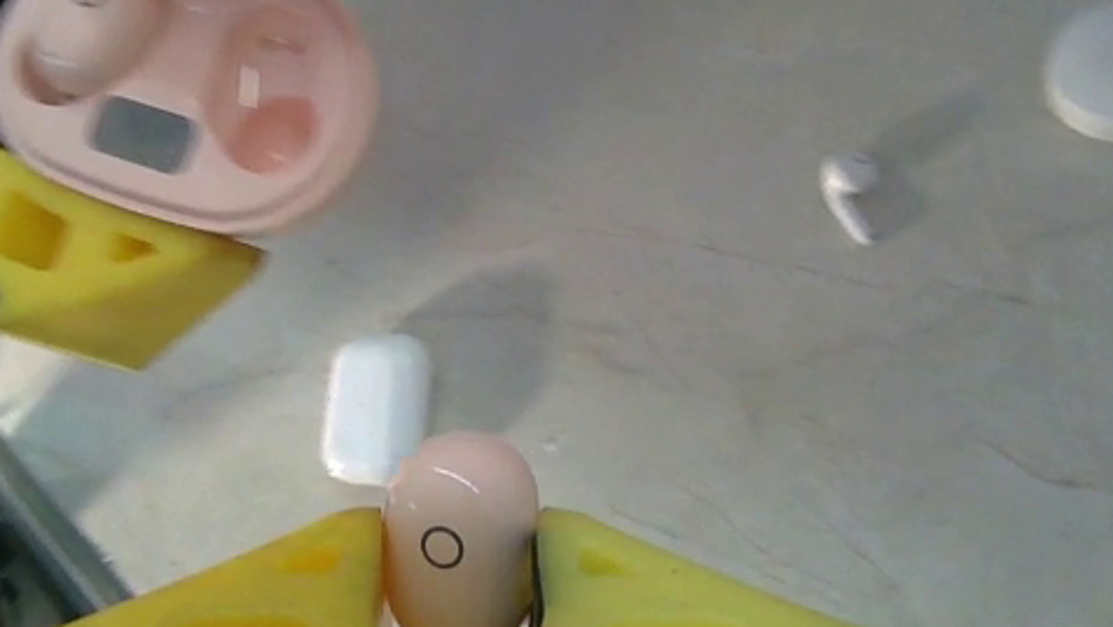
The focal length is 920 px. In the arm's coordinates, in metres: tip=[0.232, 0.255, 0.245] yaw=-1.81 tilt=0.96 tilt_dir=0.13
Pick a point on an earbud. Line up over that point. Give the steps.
Earbud: pixel (847, 176)
Spot straight below the gripper: (459, 562)
Gap right in the picture ≈ 0.036 m
Gap up in the picture ≈ 0.131 m
Picture right, in the arm's axes = (cos(yaw), sin(yaw)) = (cos(-1.81), sin(-1.81)) = (-0.237, -0.972)
Picture up, in the arm's axes = (-sin(yaw), cos(yaw)) = (0.972, -0.237)
Move = gap right × picture right + gap up × picture up = 0.036 × (-0.237, -0.972) + 0.131 × (0.972, -0.237) = (0.119, -0.066) m
Goal = tip + move = (0.232, 0.255) + (0.119, -0.066) = (0.351, 0.189) m
Length of the move = √(0.119² + (-0.066)²) = 0.136 m
Already lined up (within 0.02 m)? 0.136 ≥ 0.02, so no
